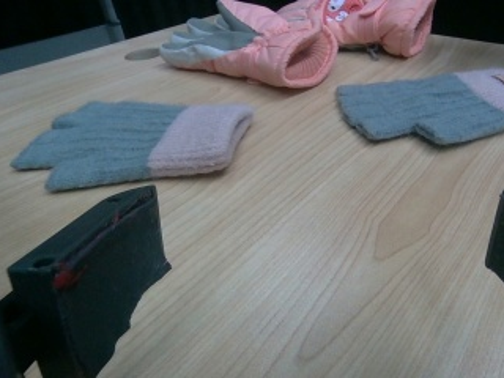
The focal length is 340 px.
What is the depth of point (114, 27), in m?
1.356
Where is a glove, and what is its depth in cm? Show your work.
Position in the image: (120, 142)
Opposite edges: (21, 153), (249, 125)
Apparent span = sqrt((249 - 21)^2 + (153 - 125)^2) = 230 px
Real span ≈ 16.1 cm
Depth = focal length * real span / apparent span = 340 * 16.1 / 230 = 23.8 cm
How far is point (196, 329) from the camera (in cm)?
13.7
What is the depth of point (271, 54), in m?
0.294
